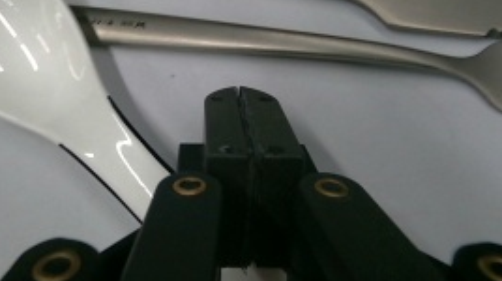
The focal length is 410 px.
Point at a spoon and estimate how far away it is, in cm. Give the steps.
Location: (2, 42)
Opposite edges: (17, 125), (82, 31)
Size in the image = √((82 - 17)² + (125 - 31)²) = 114 px
Real size ≈ 3.3 cm
Depth = focal length · real size / size in the image = 410 · 3.3 / 114 = 11.9 cm
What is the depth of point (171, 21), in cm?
12.7
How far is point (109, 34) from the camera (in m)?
0.13
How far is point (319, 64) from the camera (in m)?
0.12
